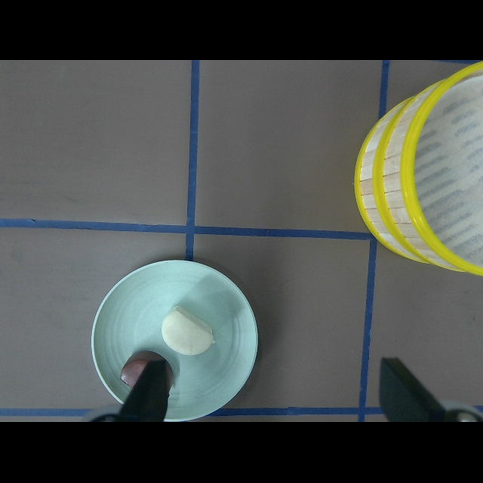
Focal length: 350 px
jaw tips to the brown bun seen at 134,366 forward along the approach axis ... 24 cm
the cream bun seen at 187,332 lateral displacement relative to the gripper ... 8 cm to the left
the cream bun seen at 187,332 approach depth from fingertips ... 25 cm
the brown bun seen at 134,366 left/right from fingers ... 14 cm to the left
